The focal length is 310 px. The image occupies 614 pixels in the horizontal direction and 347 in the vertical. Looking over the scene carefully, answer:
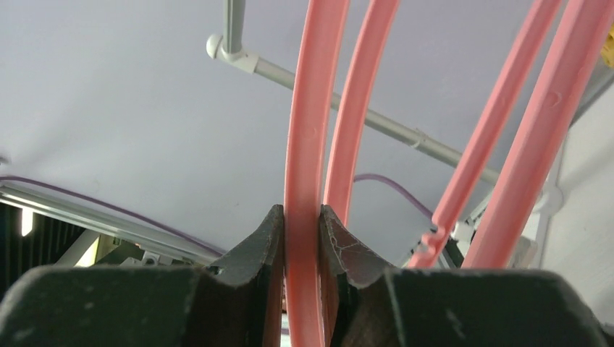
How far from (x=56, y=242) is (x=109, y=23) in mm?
4361

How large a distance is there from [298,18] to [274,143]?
0.230m

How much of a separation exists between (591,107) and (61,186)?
1.020 m

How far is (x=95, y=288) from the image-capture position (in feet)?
0.108

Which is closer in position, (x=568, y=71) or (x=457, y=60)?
(x=568, y=71)

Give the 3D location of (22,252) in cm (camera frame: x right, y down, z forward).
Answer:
(-294.4, 81.1, 322.5)

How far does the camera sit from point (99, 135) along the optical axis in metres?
0.616

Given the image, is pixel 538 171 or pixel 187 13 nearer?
pixel 538 171

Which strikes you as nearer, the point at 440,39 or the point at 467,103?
the point at 440,39

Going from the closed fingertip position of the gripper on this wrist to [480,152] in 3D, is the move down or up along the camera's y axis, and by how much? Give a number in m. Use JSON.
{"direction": "up", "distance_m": 0.030}

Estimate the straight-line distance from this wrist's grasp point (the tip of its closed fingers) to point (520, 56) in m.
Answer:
0.142

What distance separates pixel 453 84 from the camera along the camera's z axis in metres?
0.560

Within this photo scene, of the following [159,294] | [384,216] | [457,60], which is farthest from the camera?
[384,216]

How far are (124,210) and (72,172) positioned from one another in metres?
0.131

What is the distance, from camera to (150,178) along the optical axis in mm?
670

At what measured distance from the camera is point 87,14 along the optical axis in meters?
0.498

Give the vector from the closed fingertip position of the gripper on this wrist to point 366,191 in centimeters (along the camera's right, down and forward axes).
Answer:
(13.3, 2.1, 53.3)

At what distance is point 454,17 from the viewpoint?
0.502 m

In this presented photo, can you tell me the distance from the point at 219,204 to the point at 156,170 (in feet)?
0.494

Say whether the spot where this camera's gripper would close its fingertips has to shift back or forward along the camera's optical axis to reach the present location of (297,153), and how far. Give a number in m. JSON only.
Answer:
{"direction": "back", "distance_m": 0.026}

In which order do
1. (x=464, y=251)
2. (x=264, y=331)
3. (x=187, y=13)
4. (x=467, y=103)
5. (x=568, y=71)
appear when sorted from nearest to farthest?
1. (x=264, y=331)
2. (x=568, y=71)
3. (x=187, y=13)
4. (x=467, y=103)
5. (x=464, y=251)

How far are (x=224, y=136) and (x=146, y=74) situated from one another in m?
0.172

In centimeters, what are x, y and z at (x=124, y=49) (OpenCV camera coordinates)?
(-30.7, -21.3, 52.7)

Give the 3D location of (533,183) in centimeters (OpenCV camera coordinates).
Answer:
(9.3, 0.4, 12.7)

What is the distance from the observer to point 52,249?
373.3 centimetres

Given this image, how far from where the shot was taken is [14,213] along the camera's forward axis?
115.30 inches

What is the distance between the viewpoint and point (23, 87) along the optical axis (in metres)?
0.564
